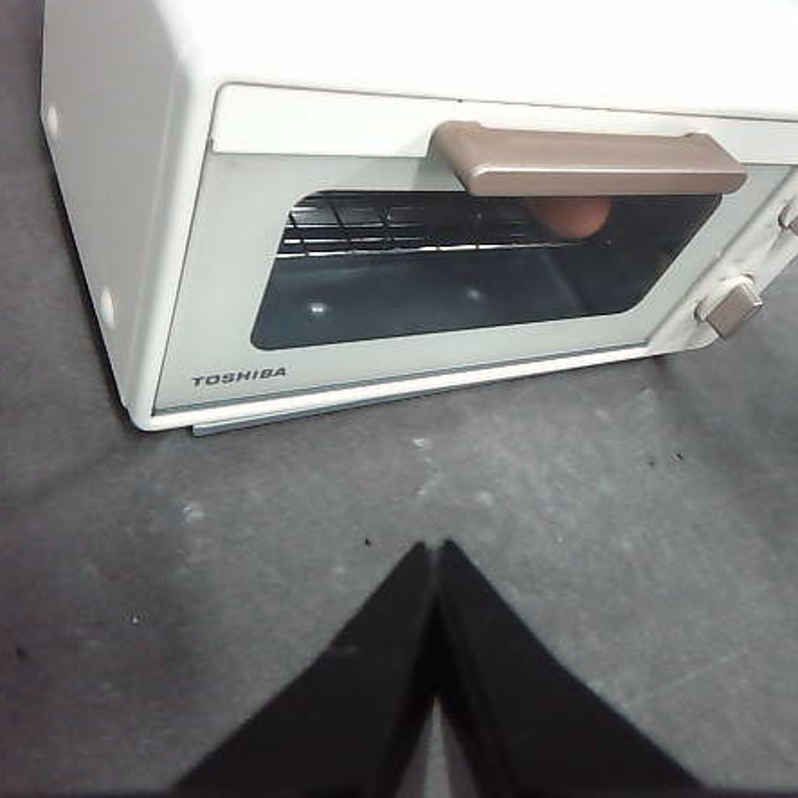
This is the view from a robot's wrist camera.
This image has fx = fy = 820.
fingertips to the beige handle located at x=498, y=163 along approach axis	164 millimetres.
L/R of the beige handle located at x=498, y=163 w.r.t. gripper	Right.
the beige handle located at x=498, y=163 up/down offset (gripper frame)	Up by 40 millimetres.
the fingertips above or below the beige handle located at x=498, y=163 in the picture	Below.
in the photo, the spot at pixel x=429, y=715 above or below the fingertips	Below.
